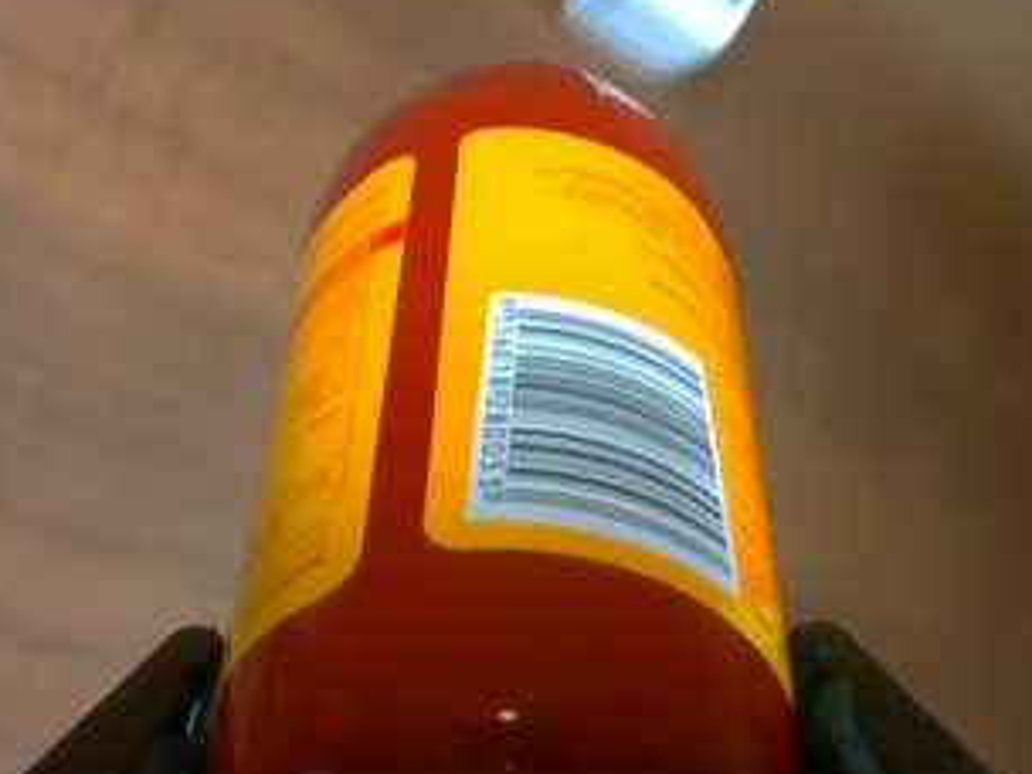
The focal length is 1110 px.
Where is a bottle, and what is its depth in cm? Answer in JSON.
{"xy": [500, 714], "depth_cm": 7.0}
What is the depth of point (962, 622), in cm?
79.2
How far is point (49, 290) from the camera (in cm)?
45.6
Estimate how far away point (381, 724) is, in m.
0.070
